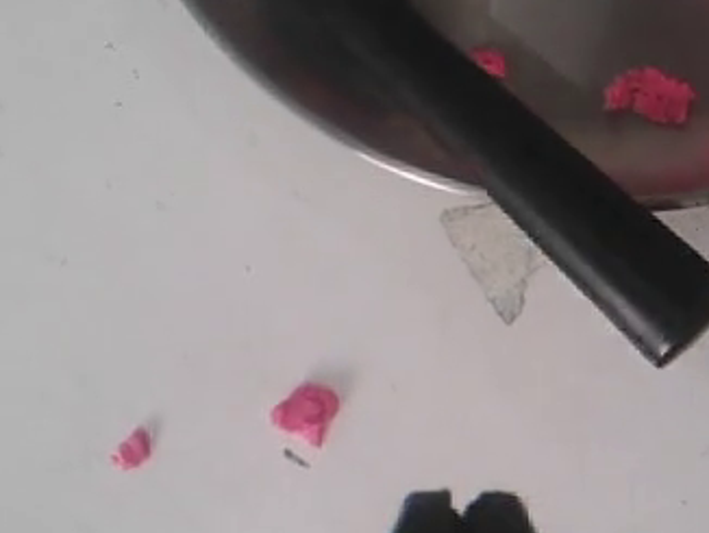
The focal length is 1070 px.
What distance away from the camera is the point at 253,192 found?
27.6 centimetres

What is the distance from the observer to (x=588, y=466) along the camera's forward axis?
246 mm

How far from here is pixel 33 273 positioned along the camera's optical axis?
0.955ft

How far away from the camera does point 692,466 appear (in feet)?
0.782

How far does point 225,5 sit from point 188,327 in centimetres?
8.0

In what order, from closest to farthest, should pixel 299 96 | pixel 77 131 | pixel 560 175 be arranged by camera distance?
1. pixel 560 175
2. pixel 299 96
3. pixel 77 131

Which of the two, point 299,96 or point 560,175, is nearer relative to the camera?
point 560,175

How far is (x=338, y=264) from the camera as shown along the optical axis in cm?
26.8

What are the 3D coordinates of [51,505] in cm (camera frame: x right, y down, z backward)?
(-7.8, 6.2, -28.4)

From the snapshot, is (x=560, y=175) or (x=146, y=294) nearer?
(x=560, y=175)

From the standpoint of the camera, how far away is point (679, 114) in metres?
0.237

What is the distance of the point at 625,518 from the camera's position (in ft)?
0.794

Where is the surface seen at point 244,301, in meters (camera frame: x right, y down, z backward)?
(-0.028, 0.009, -0.274)

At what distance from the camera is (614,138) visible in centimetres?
24.1

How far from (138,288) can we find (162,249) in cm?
1.2

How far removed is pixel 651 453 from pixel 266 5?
140 millimetres

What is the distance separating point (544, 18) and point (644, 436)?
0.331 ft

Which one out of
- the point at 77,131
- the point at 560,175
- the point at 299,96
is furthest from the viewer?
the point at 77,131

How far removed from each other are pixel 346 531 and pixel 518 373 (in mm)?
57

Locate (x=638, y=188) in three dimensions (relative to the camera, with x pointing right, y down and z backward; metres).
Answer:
(0.063, -0.017, -0.232)

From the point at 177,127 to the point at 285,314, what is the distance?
0.057 m

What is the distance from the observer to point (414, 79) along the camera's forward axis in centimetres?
22.8

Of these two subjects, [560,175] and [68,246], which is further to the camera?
[68,246]
